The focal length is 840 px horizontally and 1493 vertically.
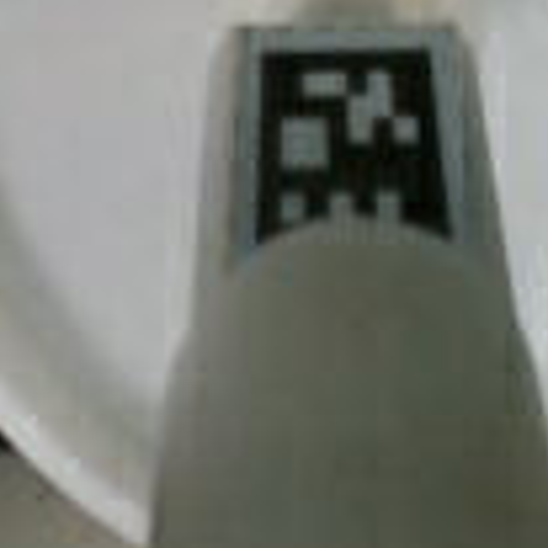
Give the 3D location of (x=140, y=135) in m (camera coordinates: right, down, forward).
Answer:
(-0.027, -0.016, 0.174)

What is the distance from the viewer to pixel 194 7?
0.164 meters

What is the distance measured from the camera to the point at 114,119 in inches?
6.81

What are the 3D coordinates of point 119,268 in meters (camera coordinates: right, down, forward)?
(-0.034, -0.001, 0.186)

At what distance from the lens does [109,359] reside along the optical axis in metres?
0.195

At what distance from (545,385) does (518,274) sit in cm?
2.1

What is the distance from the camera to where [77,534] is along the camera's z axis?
20.5 centimetres

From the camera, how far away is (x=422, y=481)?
71mm

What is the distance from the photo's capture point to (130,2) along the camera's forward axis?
16.4cm

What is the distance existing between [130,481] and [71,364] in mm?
21

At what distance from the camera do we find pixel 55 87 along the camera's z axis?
171 millimetres

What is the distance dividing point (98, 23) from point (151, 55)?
0.42 inches

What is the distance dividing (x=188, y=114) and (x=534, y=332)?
0.275 ft

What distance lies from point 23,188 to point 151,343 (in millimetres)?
34

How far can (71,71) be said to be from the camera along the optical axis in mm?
170

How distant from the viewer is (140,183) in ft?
0.584

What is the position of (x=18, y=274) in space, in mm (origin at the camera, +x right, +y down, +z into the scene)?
(-56, 0, 186)

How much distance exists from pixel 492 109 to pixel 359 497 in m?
0.112
